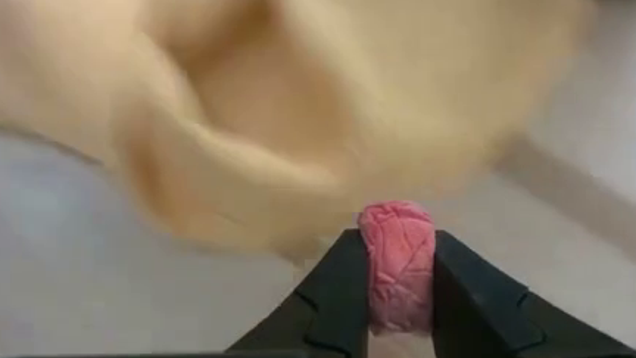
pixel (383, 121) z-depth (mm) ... 146
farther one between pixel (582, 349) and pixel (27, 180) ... pixel (27, 180)
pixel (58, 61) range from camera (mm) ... 163
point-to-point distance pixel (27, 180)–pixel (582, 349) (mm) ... 199
